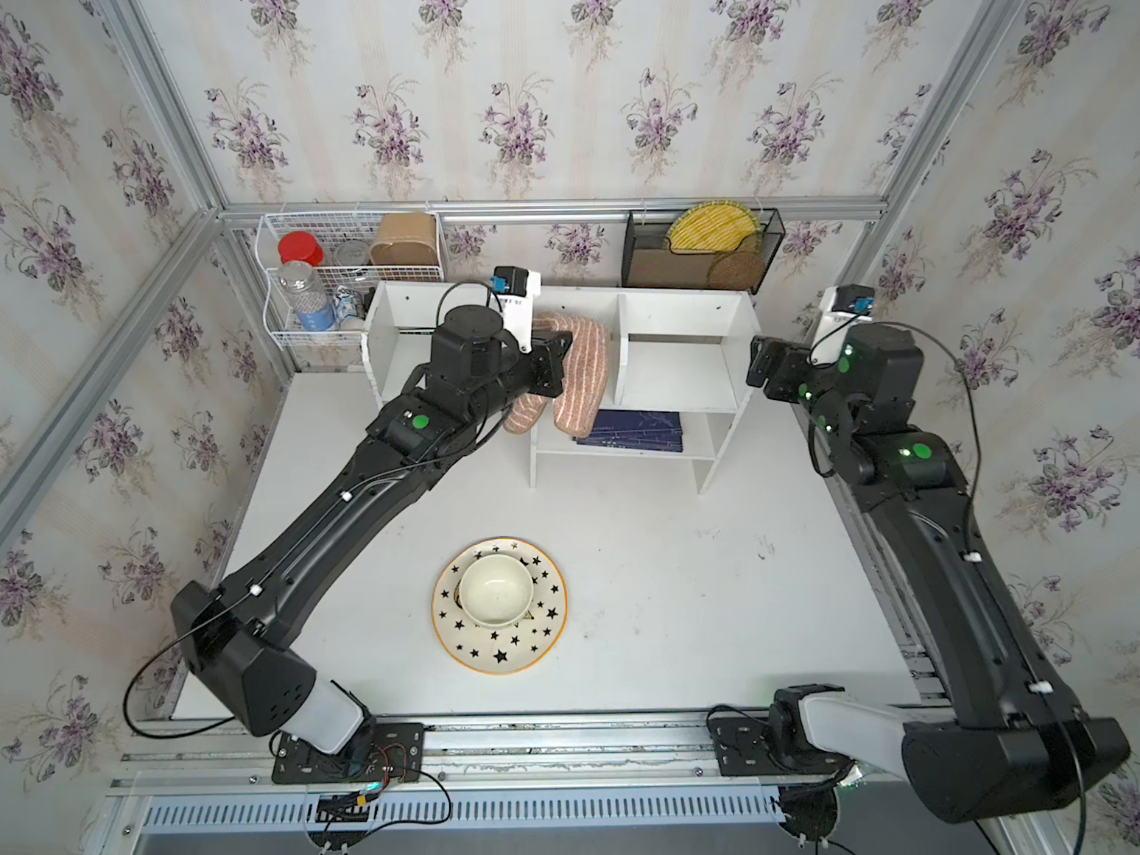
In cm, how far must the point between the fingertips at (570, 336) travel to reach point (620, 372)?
13.0
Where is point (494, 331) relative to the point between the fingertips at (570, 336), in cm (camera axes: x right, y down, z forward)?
-8.4, 2.2, -18.3
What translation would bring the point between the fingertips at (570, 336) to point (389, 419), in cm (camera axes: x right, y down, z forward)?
-18.4, 10.4, -17.6
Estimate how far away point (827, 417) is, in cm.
55.6
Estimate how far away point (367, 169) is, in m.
0.94
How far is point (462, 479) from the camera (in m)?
1.04
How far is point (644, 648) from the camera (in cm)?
85.0
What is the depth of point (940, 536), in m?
0.45
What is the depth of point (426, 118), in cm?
87.8
